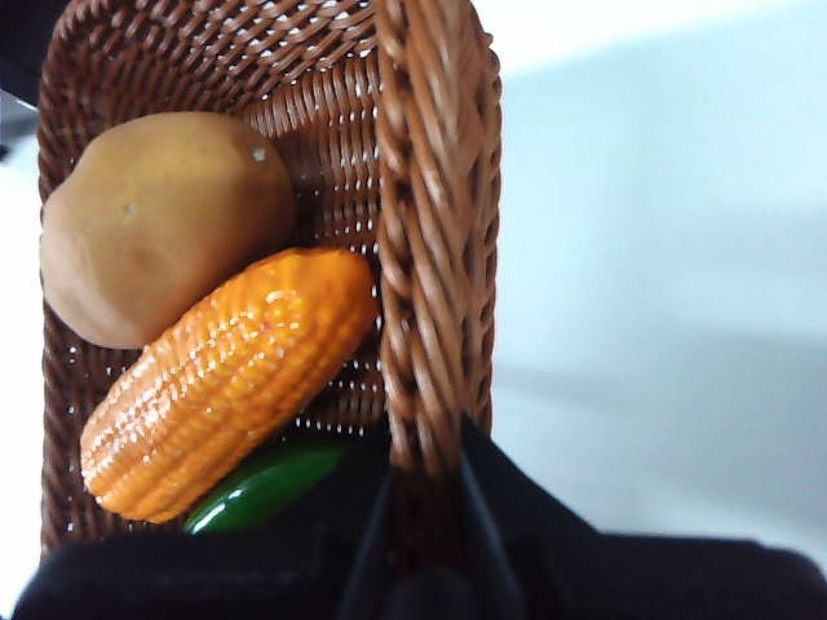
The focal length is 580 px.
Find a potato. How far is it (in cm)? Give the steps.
Pixel: (173, 199)
Edges: (45, 295), (265, 138)
Span in pixels = √((265 − 45)² + (295 − 138)²) = 270 px
Real span ≈ 7.6 cm
Depth = focal length × real span ÷ span in pixels = 580 × 7.6 ÷ 270 = 16.3 cm
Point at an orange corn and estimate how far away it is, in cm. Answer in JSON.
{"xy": [230, 373], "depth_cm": 14.3}
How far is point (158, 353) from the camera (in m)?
0.16
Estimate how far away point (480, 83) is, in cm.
11.9
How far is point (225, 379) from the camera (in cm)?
14.4
